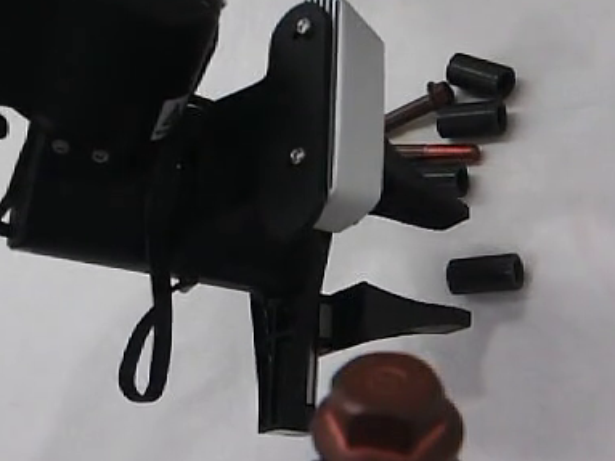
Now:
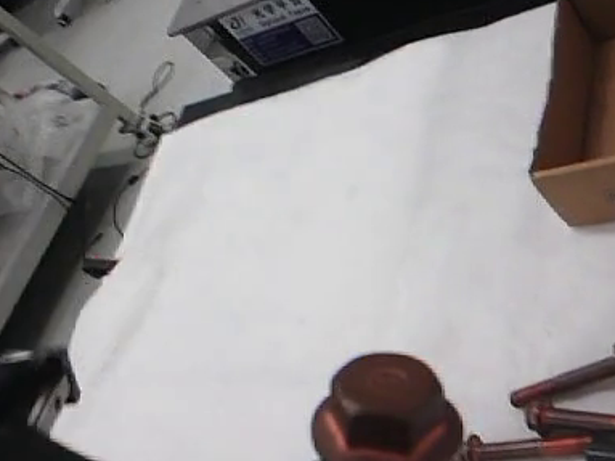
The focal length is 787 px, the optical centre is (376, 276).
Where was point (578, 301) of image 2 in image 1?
[402, 52]
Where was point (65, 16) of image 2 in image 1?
out of view
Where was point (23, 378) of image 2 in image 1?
moved
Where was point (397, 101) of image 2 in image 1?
out of view
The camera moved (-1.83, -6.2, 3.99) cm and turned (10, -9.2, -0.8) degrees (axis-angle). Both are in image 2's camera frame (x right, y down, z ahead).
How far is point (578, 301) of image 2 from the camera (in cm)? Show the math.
Same point in image 1: (402, 52)
Lens distortion: small
Corrected for the turn = (402, 52) rotated by (-10, 9.2, 0.8) degrees = (530, 194)
Parallax in y = 194 - 301 = -107 px
Pixels from centre = 194 - 276 = -82 px
Depth = (focal length × move down - pixels from centre × move ahead) / parallax = (787 × (-6.2) - (-82) × 3.99) / (-107) = (-4879.4 - (-327.18)) / (-107) = -4552.22 / (-107) = 42.5 cm
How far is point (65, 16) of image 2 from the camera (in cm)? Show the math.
Same point in image 1: out of view, so can't triangulate
Depth by eye ≈ 371.8 cm
